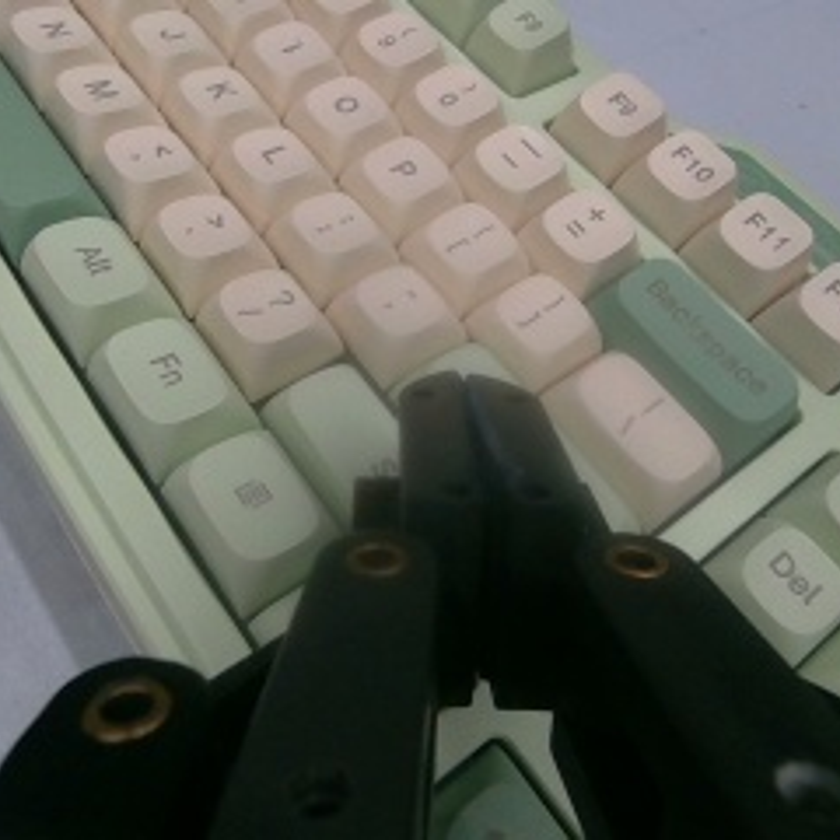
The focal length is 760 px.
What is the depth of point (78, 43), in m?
0.14
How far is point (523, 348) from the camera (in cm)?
12.2
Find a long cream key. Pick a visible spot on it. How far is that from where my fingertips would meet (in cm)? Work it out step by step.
Where the fingertips would meet: at (461, 464), depth ≈ 11.2 cm
Long cream key: at (631, 428), depth ≈ 11.6 cm
Ahead = object depth − fingertip depth = 11.6 − 11.2 = 0.4 cm
Right of the fingertips ≈ 2.6 cm
Down from the fingertips ≈ -0.5 cm
Distance = √(ahead² + right² + down²) = √(0.4² + 2.6² + (-0.5)²) = 2.7 cm
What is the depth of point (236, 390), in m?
0.11
